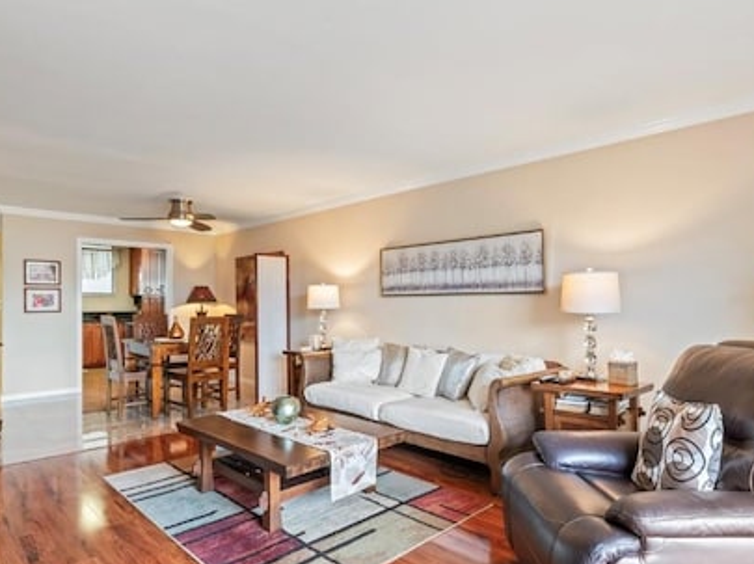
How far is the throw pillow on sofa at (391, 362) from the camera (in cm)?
453.5
